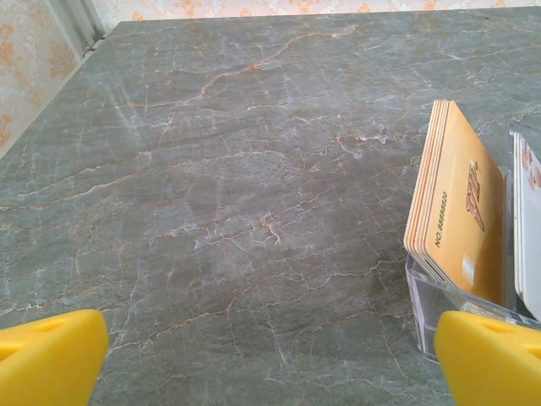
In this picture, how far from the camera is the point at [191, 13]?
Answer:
About 16.3 inches.
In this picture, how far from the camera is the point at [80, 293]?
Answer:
About 7.3 inches.
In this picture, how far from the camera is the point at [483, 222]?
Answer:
About 5.4 inches.
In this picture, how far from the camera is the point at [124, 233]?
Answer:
About 8.2 inches.
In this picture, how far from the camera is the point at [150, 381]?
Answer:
About 6.0 inches.
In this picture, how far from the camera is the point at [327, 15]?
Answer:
About 14.9 inches.
